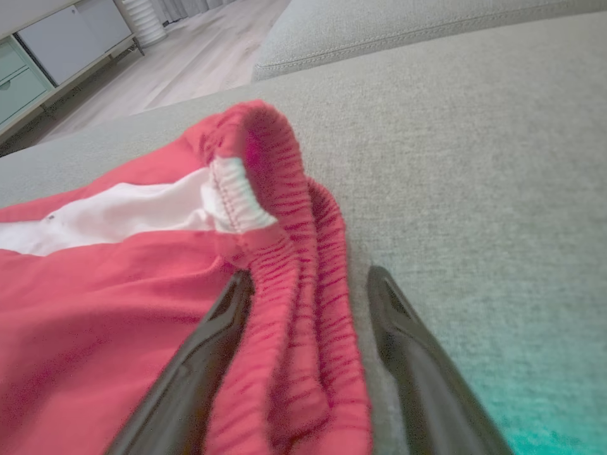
1. What's the distance between point column 588, row 412 and the white cabinet seen at column 2, row 89?
2.428m
2. the camera and the white cabinet seen at column 2, row 89 more than 3m apart?
no
3. How far is point column 588, row 412 from me, looking through this camera?
0.061m
4. Point column 398, row 313 is how far from the camera?
0.082m
5. Could you estimate how far point column 102, row 342 is from the camera?
0.094m
